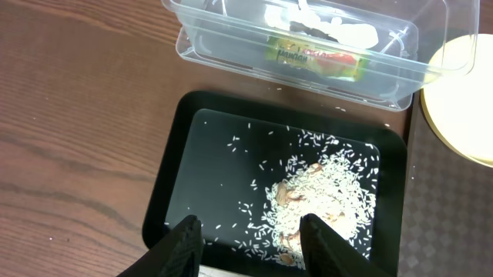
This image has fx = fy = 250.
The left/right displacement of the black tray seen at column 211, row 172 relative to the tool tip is 4.6 centimetres left.
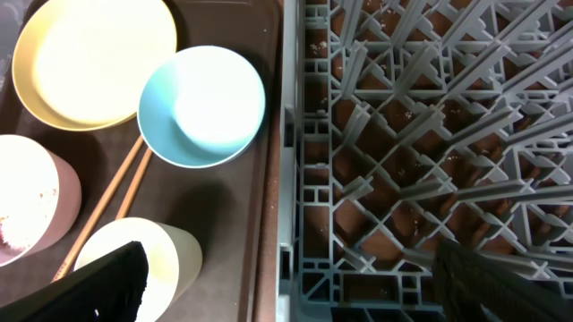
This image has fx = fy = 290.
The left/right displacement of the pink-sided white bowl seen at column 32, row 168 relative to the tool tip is 24.1 centimetres left.
